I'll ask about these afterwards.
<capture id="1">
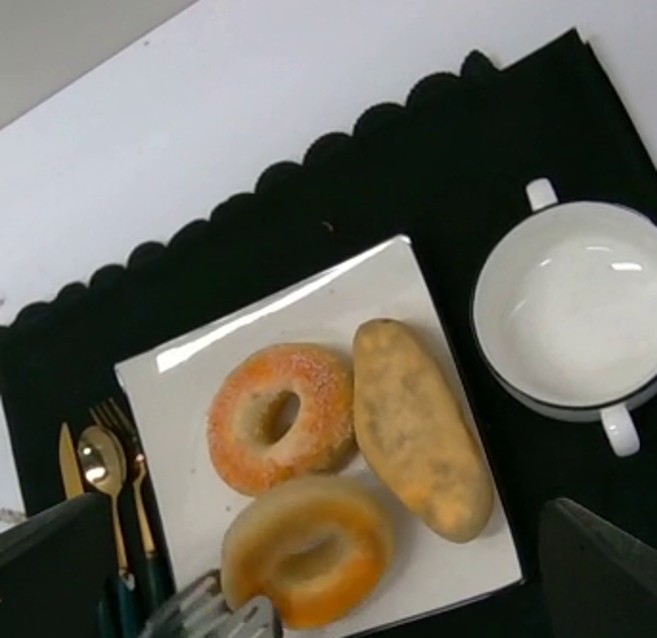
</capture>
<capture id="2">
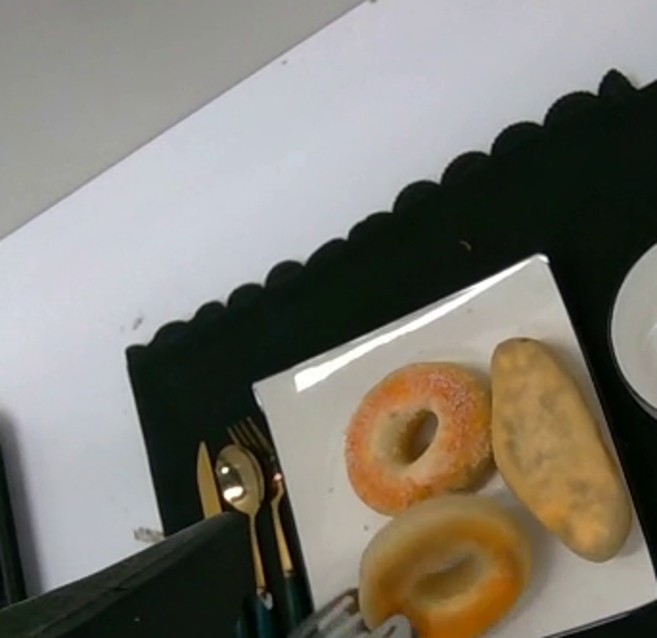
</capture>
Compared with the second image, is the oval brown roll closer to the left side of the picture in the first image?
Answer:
Yes.
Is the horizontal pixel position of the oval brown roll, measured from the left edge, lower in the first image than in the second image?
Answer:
Yes.
